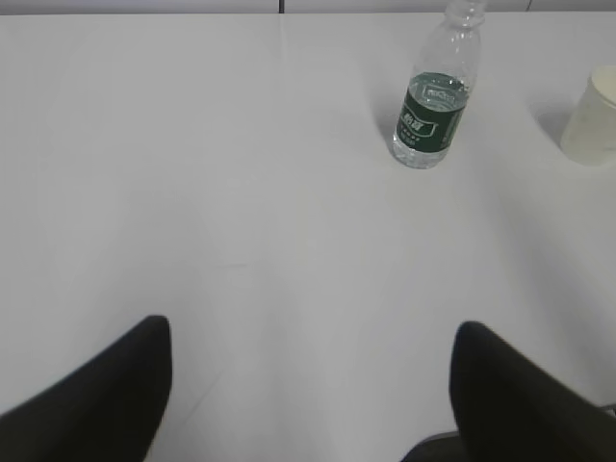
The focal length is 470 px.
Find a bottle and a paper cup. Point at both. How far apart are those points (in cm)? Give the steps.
Bottle: at (441, 84), depth ≈ 42.5 cm
Paper cup: at (589, 137), depth ≈ 49.7 cm
Offset in the image plane ≈ 17.7 cm
Depth offset = 49.7 − 42.5 = 7.2 cm
Distance = √(offset in the image plane² + depth offset²) = √(17.7² + 7.2²) = 19.1 cm
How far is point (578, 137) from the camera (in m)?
0.508
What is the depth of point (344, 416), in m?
0.338
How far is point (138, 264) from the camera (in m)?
0.406
